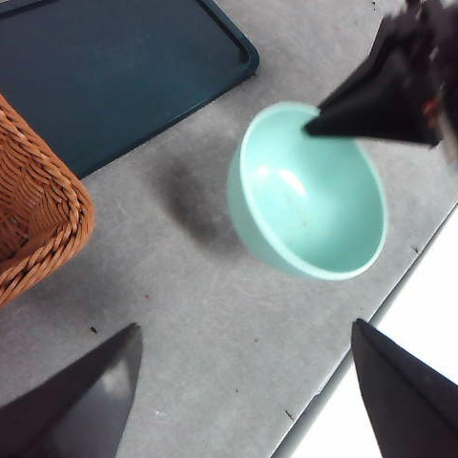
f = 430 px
Determine whether the wicker basket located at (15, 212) is positioned to the right of the gripper in the frame.
=> No
Determine whether the mint-teal bowl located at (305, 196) is positioned to the right of the gripper in the frame.
=> Yes
If the gripper moves 20 inches in the direction it points, is it still short of the mint-teal bowl, or not?
=> No
How far forward of the tool tip is the wicker basket, along the tool axis?
=> 7 inches
